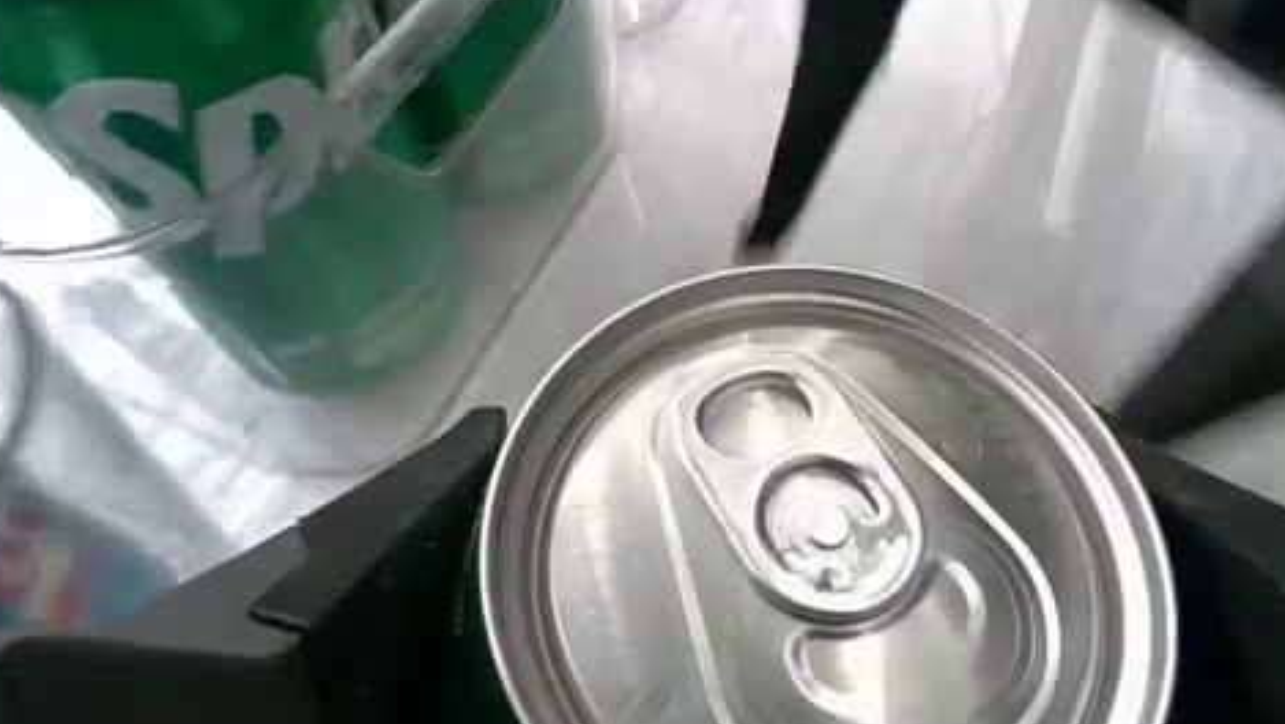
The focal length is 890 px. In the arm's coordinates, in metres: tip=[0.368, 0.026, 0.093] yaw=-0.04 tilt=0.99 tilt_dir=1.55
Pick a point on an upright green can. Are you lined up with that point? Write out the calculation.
Upright green can: at (828, 530)
Going straight down, the gripper lands at: (792, 458)
Offset right in the picture ~ 0.001 m
Offset up in the picture ~ -0.019 m
Picture right, in the arm's axes = (cos(yaw), sin(yaw)) = (cos(-0.04), sin(-0.04)) = (0.999, -0.040)
Picture up, in the arm's axes = (-sin(yaw), cos(yaw)) = (0.040, 0.999)
Move = offset right * picture right + offset up * picture up = 0.001 * (0.999, -0.040) + (-0.019) * (0.040, 0.999) = (0.000, -0.019) m
Goal = tip + move = (0.368, 0.026) + (0.000, -0.019) = (0.368, 0.007) m
Length of the move = sqrt(0.000**2 + (-0.019)**2) = 0.019 m
Lined up (within 0.02 m)? 0.019 < 0.02, so yes
